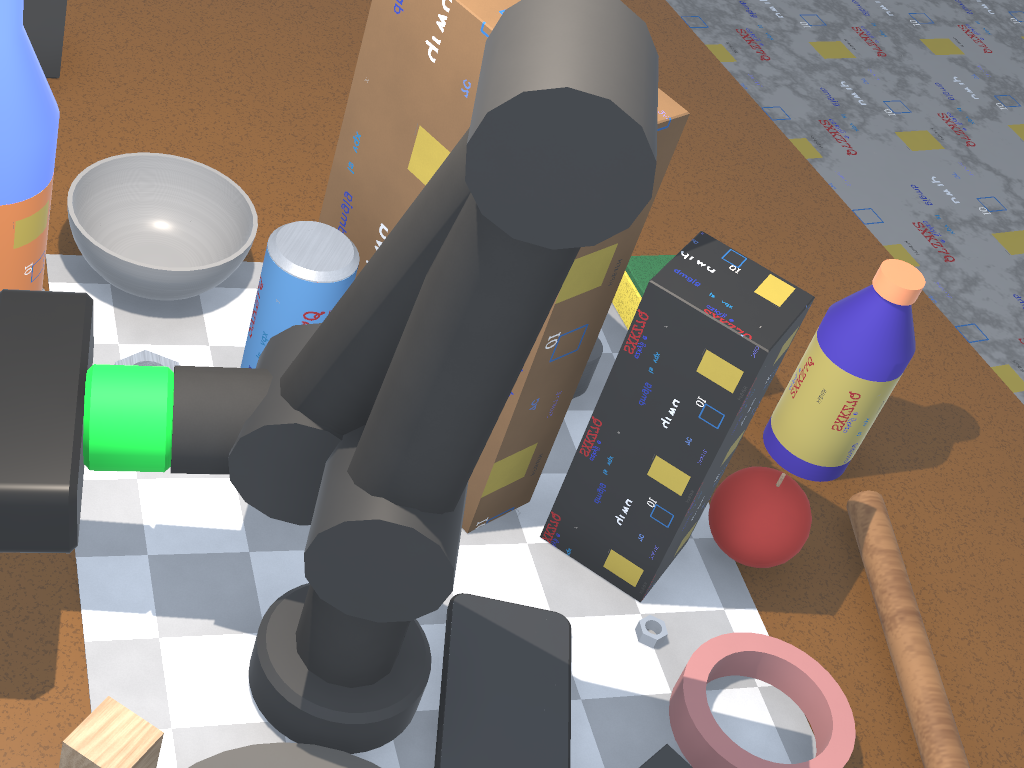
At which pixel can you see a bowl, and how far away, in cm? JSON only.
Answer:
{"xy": [160, 224], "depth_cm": 107.8}

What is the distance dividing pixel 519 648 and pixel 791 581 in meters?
0.208

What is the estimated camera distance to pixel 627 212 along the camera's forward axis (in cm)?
59.4

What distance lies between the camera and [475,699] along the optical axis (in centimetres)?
86.4

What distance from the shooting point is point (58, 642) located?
32.68 inches

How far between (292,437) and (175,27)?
2.029ft

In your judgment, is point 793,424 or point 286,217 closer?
point 793,424

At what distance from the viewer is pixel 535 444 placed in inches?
37.15

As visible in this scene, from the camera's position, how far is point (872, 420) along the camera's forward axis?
1061 millimetres

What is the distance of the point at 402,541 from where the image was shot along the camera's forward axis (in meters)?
0.722

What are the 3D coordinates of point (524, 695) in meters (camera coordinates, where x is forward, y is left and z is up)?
(0.875, -0.007, -0.171)

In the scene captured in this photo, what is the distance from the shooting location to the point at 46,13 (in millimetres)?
1143

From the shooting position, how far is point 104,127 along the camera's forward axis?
1.158m

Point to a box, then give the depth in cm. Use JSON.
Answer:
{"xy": [673, 411], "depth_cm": 87.5}

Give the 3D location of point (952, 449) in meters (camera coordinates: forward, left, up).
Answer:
(1.154, -0.319, -0.047)

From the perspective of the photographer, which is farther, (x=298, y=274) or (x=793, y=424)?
(x=793, y=424)

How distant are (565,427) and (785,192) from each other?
15.77 inches

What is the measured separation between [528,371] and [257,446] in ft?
0.556

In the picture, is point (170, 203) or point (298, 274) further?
point (170, 203)
